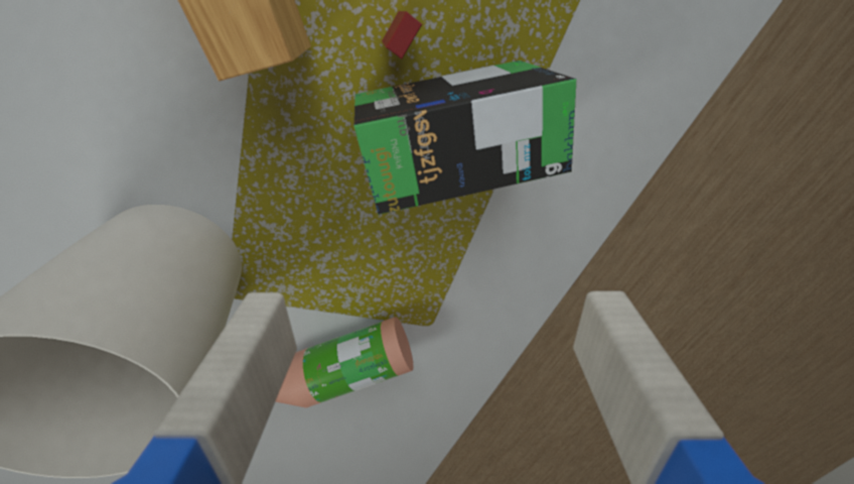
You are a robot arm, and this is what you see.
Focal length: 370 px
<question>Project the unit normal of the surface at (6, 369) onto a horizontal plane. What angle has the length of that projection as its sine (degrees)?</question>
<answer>88</answer>
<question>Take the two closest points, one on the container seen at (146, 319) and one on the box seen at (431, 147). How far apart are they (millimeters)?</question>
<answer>143</answer>
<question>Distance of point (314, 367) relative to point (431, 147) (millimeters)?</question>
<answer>271</answer>
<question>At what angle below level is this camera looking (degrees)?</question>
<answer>57</answer>
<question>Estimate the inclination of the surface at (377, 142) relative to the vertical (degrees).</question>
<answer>90</answer>
